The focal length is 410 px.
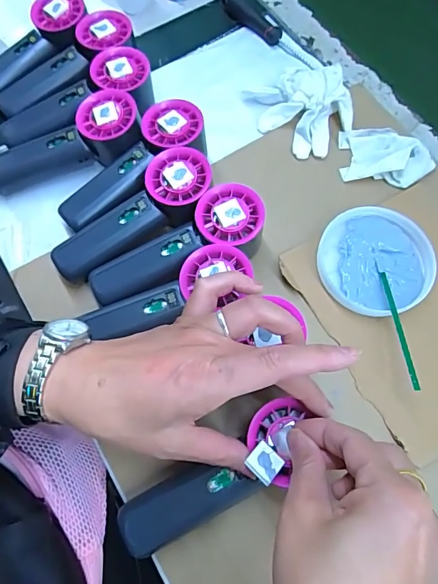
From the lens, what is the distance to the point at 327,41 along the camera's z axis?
0.479 metres

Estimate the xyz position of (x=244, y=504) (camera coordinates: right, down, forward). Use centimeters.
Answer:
(1.9, 15.6, 30.5)

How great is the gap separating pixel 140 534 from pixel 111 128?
0.328 metres

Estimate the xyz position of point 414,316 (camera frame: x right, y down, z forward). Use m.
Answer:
(0.172, 0.022, 0.359)

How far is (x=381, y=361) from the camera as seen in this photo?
35.1 cm

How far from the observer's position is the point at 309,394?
0.267 metres

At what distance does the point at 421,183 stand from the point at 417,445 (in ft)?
0.807

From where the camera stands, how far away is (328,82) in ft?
1.340

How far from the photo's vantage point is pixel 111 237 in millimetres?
359

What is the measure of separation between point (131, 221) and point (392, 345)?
0.251 m

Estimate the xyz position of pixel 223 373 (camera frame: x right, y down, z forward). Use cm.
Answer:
(0.3, 4.5, 22.9)

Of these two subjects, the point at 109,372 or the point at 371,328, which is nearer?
the point at 109,372

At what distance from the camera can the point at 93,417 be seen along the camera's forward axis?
9.31 inches

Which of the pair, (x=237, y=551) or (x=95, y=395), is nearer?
(x=95, y=395)

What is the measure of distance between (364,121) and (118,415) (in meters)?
0.395

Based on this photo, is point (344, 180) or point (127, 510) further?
point (344, 180)

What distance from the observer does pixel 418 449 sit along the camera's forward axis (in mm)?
324

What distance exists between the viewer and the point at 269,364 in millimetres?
228

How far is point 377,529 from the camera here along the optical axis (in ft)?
0.587

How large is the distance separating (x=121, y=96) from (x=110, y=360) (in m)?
0.264

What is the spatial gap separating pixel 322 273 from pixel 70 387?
0.230 metres

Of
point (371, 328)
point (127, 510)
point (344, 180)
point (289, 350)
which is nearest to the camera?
point (289, 350)

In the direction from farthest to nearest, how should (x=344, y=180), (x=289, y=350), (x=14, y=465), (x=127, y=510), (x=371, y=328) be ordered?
(x=344, y=180), (x=371, y=328), (x=14, y=465), (x=127, y=510), (x=289, y=350)
